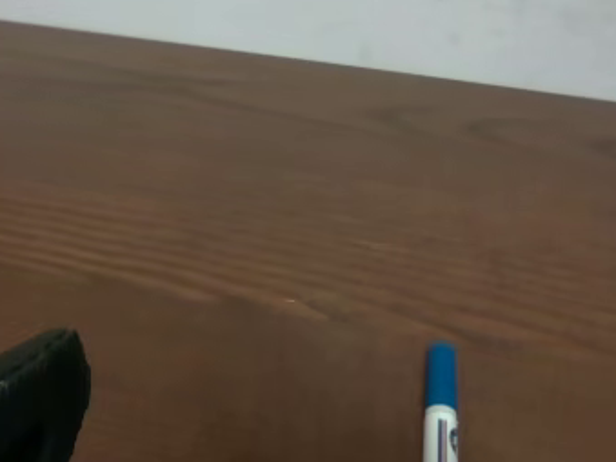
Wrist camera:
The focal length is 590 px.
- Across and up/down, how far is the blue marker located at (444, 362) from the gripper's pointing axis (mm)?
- 43 mm to the right / 143 mm down
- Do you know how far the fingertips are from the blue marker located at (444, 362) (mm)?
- 206 mm
